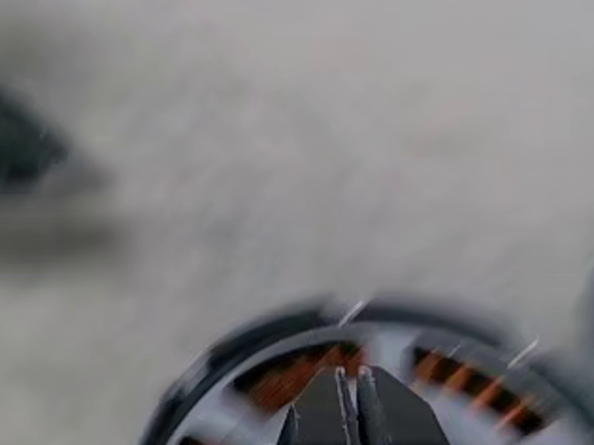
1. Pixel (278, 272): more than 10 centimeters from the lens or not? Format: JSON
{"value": true}
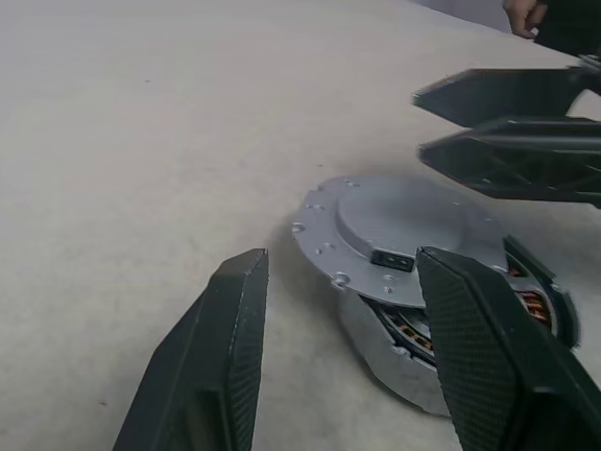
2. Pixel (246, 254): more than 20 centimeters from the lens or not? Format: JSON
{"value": false}
